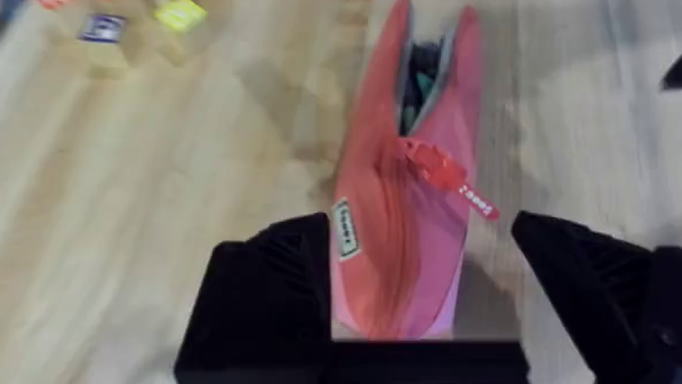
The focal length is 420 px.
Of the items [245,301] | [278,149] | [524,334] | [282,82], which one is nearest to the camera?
[245,301]

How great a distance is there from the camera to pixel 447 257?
23.7 cm

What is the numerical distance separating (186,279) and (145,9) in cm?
25.2

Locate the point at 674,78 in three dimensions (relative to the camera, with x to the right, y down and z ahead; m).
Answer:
(0.118, -0.040, 0.151)

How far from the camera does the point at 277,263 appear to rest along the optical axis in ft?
0.436

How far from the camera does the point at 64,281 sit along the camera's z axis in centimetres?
27.6

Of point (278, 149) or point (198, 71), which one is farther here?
point (198, 71)

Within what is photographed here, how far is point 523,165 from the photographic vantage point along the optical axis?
13.09 inches

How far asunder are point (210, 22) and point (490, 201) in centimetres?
28.9

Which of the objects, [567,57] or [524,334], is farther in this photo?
[567,57]

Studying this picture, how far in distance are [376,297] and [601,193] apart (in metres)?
0.214

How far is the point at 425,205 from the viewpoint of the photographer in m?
0.220

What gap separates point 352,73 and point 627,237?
0.810 ft

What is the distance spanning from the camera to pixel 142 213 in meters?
0.299

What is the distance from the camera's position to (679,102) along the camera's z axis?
367 mm

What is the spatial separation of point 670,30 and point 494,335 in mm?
348

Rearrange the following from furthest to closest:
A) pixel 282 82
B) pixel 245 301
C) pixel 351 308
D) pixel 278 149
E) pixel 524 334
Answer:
pixel 282 82 > pixel 278 149 > pixel 524 334 > pixel 351 308 > pixel 245 301

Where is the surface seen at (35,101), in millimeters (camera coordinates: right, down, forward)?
(-250, -74, 333)

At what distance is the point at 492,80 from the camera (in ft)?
1.202

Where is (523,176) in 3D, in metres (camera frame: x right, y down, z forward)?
(0.142, -0.012, 0.329)

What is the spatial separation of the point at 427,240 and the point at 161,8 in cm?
28.9

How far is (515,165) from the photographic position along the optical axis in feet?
1.089
